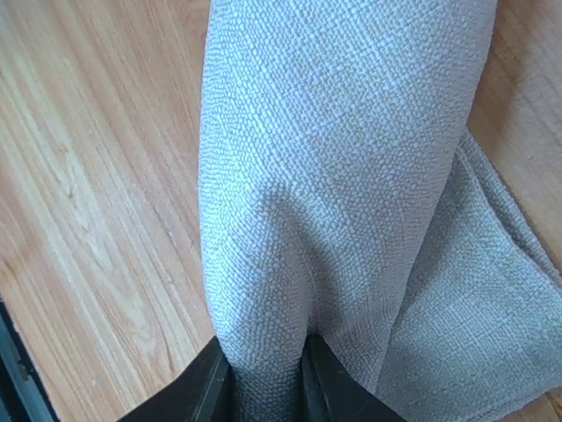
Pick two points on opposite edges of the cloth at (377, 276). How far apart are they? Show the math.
True size: about 7.8 cm
Endpoints: (206, 288), (551, 264)
Size in pixels = sqrt((551 - 206)^2 + (288 - 264)^2) = 346 px
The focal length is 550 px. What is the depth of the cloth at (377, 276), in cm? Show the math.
Depth = focal length * true size / size in pixels = 550 * 7.8 / 346 = 12.4 cm
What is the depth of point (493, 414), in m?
0.14
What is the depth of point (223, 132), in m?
0.11
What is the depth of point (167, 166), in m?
0.18
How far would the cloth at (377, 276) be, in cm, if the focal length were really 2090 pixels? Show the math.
Depth = focal length * true size / size in pixels = 2090 * 7.8 / 346 = 47.1 cm
